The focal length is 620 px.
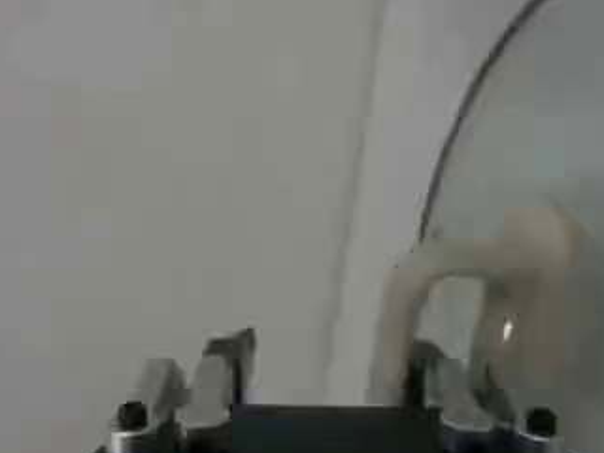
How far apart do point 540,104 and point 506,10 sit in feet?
0.199

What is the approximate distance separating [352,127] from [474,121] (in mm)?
206

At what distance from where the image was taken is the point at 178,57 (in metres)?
0.449

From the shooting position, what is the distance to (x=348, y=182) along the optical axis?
498mm

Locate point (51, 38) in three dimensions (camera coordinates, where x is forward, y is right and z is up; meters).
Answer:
(0.432, -0.178, 0.134)

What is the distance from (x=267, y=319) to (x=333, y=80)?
0.205m

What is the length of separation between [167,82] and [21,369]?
26.4cm

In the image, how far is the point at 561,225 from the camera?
0.191 metres

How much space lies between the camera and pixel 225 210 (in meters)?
0.492

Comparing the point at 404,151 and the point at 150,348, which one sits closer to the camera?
the point at 404,151

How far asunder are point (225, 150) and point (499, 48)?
25.8cm

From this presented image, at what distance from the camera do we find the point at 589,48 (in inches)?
8.02

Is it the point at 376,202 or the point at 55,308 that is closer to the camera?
the point at 376,202

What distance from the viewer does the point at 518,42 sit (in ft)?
0.819

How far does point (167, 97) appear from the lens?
0.457m

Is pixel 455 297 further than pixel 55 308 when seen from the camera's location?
No

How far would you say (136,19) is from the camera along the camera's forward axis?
43.7 cm

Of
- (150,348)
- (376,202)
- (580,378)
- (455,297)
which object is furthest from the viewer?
(150,348)

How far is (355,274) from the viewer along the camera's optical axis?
1.587 feet

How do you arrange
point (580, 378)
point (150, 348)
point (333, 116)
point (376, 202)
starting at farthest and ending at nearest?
point (150, 348) > point (333, 116) > point (376, 202) > point (580, 378)

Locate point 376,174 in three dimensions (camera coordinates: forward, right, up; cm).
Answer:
(44.3, 5.3, 3.7)

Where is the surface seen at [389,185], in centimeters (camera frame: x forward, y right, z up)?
(41.3, 5.8, 2.7)

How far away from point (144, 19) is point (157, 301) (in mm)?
220
